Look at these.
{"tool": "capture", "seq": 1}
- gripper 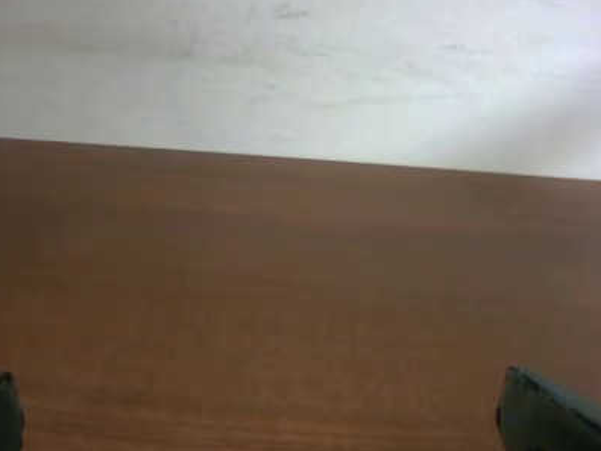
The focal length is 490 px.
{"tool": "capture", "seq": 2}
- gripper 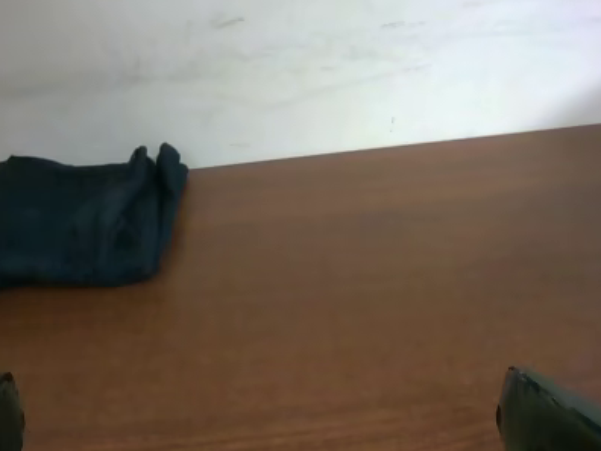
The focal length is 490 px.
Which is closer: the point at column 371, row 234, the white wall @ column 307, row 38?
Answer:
the point at column 371, row 234
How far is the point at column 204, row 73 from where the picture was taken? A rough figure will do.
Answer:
58 cm
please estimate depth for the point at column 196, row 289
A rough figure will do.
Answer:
42 cm
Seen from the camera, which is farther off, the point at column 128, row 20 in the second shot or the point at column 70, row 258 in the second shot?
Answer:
the point at column 128, row 20 in the second shot
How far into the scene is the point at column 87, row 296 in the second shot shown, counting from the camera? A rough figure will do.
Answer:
43 cm
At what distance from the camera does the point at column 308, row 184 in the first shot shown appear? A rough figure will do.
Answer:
58 cm
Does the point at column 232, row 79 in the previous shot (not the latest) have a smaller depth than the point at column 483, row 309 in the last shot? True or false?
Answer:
false
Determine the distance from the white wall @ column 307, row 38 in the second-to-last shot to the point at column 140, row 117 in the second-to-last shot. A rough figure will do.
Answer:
24 cm
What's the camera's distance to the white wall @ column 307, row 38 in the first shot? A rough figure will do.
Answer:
57 cm
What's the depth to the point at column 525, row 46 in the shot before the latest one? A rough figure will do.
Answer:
56 cm
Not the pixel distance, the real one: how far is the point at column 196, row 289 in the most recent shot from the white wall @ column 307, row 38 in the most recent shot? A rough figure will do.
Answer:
32 cm
